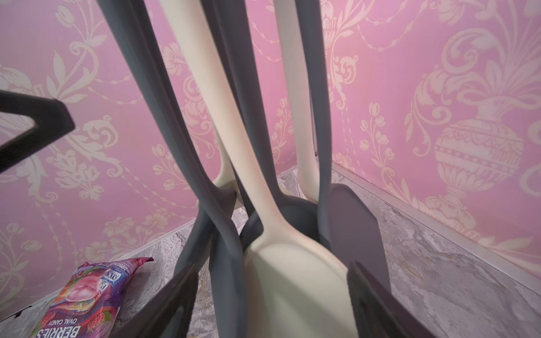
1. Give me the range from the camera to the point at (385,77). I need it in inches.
12.0 inches
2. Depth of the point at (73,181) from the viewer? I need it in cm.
32.8 centimeters
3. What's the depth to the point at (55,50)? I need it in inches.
10.3 inches
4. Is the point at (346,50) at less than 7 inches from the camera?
no
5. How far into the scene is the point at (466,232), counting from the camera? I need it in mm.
276 millimeters
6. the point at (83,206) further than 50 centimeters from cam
no
